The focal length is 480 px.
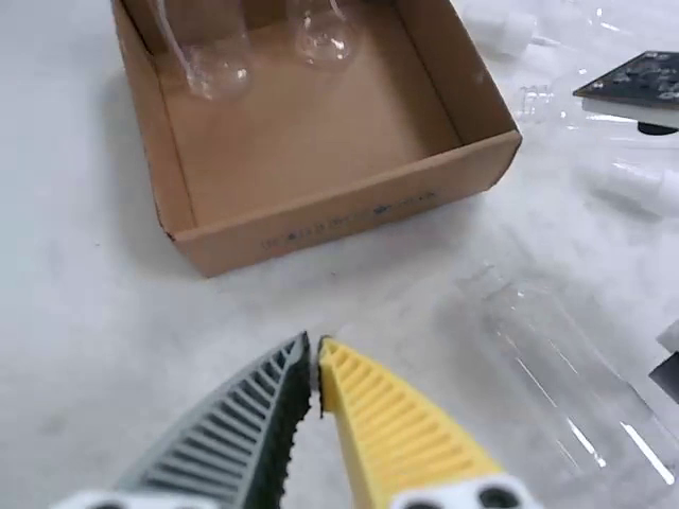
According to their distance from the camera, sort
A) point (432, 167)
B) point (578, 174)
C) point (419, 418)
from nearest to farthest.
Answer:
point (419, 418) → point (432, 167) → point (578, 174)

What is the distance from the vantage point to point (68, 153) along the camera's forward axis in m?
0.26

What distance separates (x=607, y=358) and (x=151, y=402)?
0.696 ft

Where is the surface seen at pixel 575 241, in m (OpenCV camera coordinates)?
(0.120, -0.008, 0.245)

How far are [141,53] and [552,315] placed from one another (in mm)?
244

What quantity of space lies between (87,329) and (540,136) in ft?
0.82

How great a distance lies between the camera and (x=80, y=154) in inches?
10.04

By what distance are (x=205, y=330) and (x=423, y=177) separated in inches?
4.85

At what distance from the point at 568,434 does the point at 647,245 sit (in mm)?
105

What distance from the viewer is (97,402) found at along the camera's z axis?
0.706 feet

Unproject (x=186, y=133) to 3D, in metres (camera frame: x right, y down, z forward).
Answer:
(-0.082, -0.066, 0.257)

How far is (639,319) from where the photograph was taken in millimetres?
234

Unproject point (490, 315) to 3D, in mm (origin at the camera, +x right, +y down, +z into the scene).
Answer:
(73, 28, 232)

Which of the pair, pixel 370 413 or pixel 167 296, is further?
pixel 167 296

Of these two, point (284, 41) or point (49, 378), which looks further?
point (284, 41)

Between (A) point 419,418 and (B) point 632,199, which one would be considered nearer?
(A) point 419,418

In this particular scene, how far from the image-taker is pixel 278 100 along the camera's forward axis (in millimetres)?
266

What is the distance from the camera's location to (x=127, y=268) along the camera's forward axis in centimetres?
23.5

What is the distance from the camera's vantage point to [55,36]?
278 mm

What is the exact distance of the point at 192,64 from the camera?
0.27 metres

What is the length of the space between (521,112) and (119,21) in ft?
0.69

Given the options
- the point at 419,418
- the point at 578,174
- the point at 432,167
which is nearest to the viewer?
the point at 419,418

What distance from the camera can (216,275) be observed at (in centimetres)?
23.4
